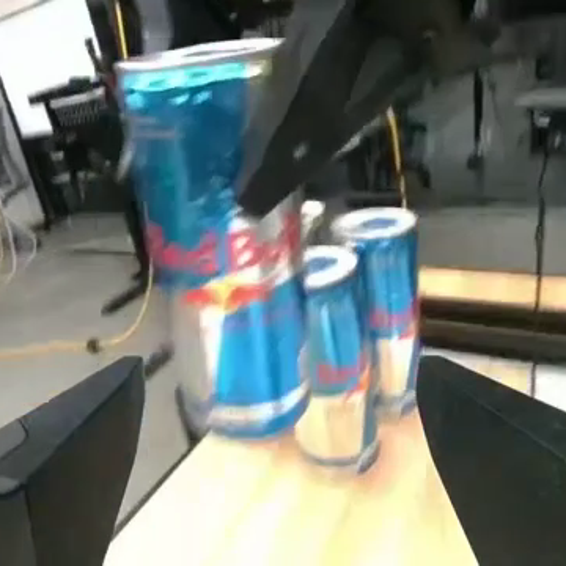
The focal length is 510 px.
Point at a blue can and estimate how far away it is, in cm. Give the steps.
Pixel: (338, 426)
Edges: (337, 247), (337, 466)
Span in the image = 466 - 247 = 219 px
True span ≈ 13.2 cm
Distance from the camera = focal length · true span / span in the image = 510 · 13.2 / 219 = 30.7 cm
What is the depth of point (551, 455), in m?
0.066
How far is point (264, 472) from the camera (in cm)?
32.6
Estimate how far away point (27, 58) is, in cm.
369.5
